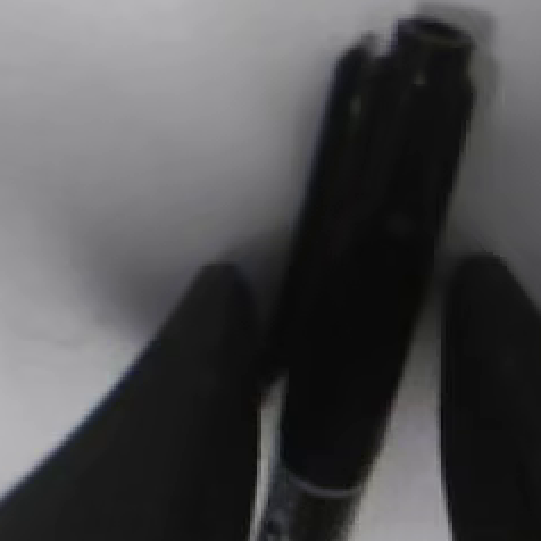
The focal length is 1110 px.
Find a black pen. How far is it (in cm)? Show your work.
Pixel: (389, 151)
Endpoints: (273, 346), (399, 377)
Apparent size = √((399 − 273)² + (377 − 346)²) = 130 px
Physical size ≈ 1.3 cm
Distance from the camera = focal length × physical size / apparent size = 1110 × 1.3 / 130 = 11.1 cm
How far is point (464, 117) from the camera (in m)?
0.102
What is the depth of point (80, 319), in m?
0.118
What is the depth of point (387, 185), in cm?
10.2
